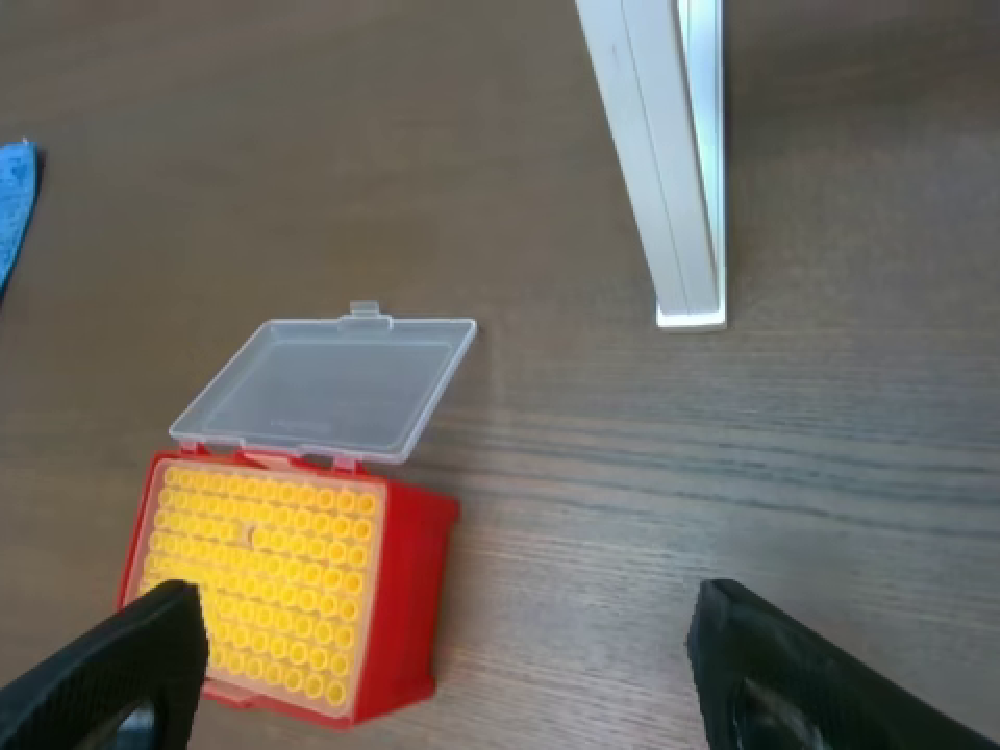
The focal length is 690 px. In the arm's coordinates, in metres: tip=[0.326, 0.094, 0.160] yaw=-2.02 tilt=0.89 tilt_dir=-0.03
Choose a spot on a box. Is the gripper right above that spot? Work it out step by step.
Box: pixel (294, 573)
Spot straight below the gripper: (665, 607)
Gap right in the picture ≈ -0.123 m
Gap up in the picture ≈ 0.008 m
Picture right, in the arm's axes = (cos(yaw), sin(yaw)) = (cos(-2.02), sin(-2.02)) = (-0.434, -0.901)
Picture up, in the arm's axes = (-sin(yaw), cos(yaw)) = (0.901, -0.434)
Move = gap right × picture right + gap up × picture up = -0.123 × (-0.434, -0.901) + 0.008 × (0.901, -0.434) = (0.061, 0.107) m
New position = tip + move = (0.326, 0.094) + (0.061, 0.107) = (0.387, 0.201) m
Distance to move = √(0.061² + 0.107²) = 0.123 m
Lined up (within 0.02 m)? 0.123 ≥ 0.02, so no
